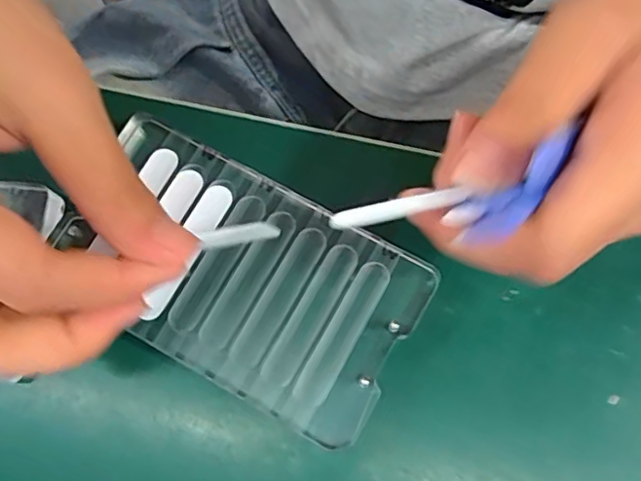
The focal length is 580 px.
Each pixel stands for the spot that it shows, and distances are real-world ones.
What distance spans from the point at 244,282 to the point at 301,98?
0.212 m

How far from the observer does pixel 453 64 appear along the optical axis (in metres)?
0.309

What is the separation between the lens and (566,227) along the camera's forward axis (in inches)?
5.31

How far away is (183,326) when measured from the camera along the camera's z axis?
0.191 meters

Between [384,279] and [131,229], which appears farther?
[384,279]

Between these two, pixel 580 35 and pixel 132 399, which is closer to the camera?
pixel 580 35

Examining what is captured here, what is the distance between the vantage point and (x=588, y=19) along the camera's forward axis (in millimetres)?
144

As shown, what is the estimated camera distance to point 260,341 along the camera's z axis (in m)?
0.189

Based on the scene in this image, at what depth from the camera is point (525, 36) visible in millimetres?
301

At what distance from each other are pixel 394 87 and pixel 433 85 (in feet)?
0.070

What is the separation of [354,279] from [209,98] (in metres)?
0.244

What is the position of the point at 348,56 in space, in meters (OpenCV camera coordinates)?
(0.016, -0.103, 0.326)

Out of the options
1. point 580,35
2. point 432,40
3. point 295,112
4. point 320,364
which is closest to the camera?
point 580,35

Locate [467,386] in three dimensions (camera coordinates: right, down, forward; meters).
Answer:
(0.050, 0.050, 0.197)

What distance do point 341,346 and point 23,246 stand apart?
0.323ft

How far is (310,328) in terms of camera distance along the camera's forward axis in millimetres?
190

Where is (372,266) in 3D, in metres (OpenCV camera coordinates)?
(0.017, 0.009, 0.195)

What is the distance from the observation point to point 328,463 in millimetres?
187

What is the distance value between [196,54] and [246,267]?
0.239m

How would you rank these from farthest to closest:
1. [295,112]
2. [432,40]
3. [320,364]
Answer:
[295,112] > [432,40] > [320,364]

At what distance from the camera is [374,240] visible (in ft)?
0.646

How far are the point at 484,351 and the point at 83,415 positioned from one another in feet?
0.448

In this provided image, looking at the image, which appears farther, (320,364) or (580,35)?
(320,364)
